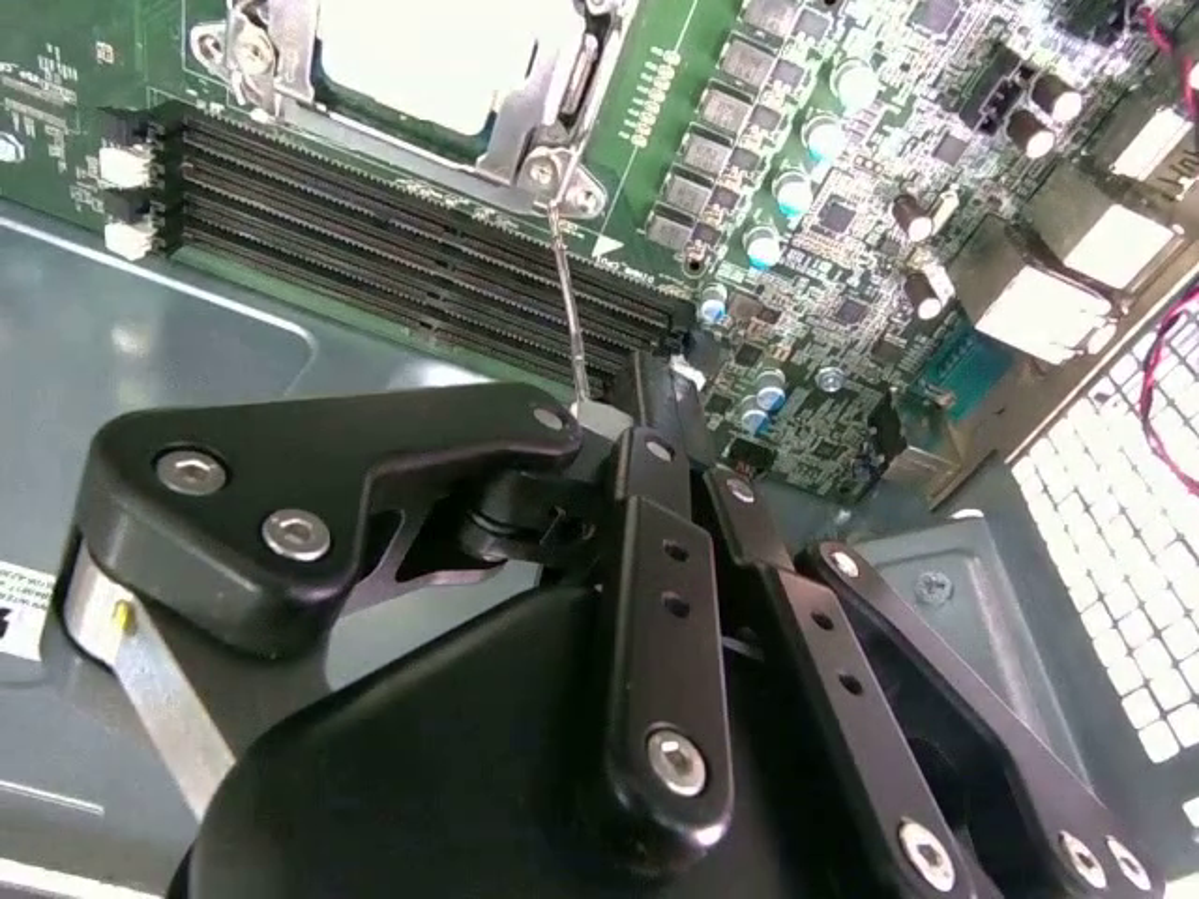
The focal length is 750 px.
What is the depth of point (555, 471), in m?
0.11
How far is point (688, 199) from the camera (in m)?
0.18
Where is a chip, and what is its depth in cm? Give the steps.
Location: (742, 60)
Edge pixels: (725, 52), (769, 74)
Span in the image = sqrt((769 - 725)^2 + (74 - 52)^2) = 49 px
Actual span ≈ 1.0 cm
Depth = focal length * actual span / span in the image = 750 * 1.0 / 49 = 15.3 cm
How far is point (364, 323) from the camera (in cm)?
21.6
